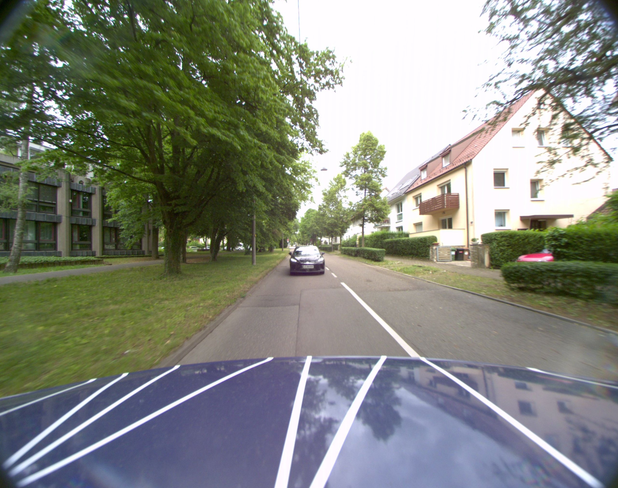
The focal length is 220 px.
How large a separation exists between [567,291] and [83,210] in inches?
1267

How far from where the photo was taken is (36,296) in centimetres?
758

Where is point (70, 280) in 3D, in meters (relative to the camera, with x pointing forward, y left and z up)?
(10.35, 11.14, -1.70)

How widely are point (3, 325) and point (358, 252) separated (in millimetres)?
21069

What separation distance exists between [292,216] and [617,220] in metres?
20.2

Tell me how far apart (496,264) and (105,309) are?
15811mm

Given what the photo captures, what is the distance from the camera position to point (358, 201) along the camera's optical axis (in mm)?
20552

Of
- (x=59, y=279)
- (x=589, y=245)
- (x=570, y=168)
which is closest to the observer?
(x=589, y=245)

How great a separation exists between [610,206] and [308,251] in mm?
12380

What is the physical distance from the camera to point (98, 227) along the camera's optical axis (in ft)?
72.4

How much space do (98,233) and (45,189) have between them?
4986 mm

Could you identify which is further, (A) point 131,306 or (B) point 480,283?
(B) point 480,283

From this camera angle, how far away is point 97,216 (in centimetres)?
2208

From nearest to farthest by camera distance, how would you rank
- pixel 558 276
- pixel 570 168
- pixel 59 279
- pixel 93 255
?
pixel 558 276, pixel 59 279, pixel 570 168, pixel 93 255

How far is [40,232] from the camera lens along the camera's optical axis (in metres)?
18.4

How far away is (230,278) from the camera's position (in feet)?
34.2

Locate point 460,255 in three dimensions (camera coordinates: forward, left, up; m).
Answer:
(15.24, -10.59, -0.84)

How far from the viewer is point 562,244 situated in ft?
25.2

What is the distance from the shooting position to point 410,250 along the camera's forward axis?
1828 centimetres

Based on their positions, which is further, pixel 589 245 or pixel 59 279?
pixel 59 279

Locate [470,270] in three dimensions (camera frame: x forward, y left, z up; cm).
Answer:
(1113, -825, -135)

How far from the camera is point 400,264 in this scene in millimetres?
15056

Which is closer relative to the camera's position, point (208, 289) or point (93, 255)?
point (208, 289)
